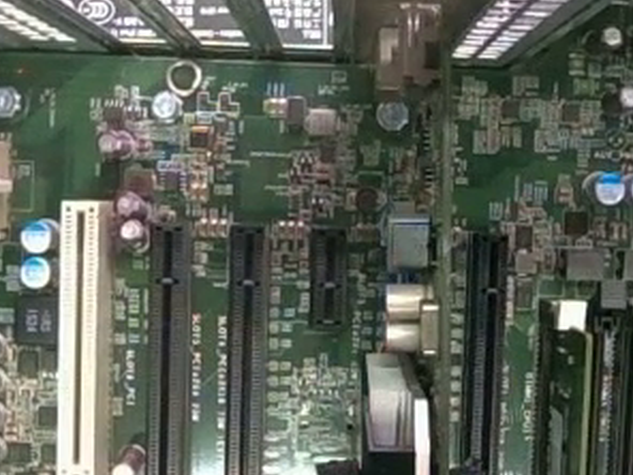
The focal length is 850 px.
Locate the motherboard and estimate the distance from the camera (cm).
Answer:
(321, 152), 21.9 cm

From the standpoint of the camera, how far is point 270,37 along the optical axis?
0.197 metres

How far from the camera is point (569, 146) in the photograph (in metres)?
0.217

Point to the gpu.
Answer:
(398, 454)

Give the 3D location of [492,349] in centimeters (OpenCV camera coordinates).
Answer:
(4.6, 2.9, 21.8)

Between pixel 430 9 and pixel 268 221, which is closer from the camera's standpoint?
pixel 430 9

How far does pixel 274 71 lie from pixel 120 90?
0.040 meters

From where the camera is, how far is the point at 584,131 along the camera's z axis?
0.216m

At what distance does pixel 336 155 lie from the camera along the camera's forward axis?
219 millimetres

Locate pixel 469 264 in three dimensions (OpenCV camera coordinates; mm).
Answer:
(40, 7, 217)

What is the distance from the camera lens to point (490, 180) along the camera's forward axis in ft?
0.715

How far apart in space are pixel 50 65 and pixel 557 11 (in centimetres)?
13.3

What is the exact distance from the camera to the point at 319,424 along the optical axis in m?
0.222

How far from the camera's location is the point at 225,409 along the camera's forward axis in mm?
222

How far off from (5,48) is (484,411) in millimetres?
155

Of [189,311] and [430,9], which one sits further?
[189,311]

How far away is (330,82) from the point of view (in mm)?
218

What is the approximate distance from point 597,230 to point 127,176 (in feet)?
0.405
